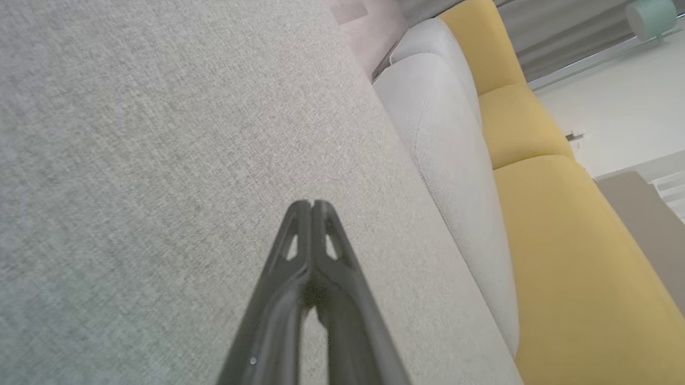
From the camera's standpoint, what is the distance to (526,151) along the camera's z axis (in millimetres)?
1737

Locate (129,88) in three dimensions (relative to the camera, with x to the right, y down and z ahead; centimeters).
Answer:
(-8.1, -4.0, 13.4)

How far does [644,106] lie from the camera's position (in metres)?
2.19

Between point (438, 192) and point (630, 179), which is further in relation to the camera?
point (630, 179)

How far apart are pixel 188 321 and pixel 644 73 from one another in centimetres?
327.6

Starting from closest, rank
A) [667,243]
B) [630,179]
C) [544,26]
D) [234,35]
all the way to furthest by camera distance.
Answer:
[234,35]
[667,243]
[630,179]
[544,26]

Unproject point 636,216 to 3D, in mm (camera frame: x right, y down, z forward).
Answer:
(1140, 92, 1518)

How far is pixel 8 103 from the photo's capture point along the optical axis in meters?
0.10

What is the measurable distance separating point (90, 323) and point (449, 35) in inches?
97.19

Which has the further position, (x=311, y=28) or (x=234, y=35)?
(x=311, y=28)

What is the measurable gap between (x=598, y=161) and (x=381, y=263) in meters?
2.12

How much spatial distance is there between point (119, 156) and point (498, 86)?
115.17 inches

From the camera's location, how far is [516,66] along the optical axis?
105.56 inches

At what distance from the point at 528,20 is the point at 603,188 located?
2120 millimetres

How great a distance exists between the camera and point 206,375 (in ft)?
0.43

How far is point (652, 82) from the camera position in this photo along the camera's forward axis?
2.37 metres

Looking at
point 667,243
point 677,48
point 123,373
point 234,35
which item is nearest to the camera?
point 123,373

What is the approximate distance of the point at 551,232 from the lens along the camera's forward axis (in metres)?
1.21

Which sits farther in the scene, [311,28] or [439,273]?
[439,273]

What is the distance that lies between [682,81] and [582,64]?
1.12 metres

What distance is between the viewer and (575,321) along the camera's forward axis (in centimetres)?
90.3

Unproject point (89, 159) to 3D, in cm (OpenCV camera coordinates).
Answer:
(-8.4, -1.1, 11.5)

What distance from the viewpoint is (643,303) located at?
0.87m
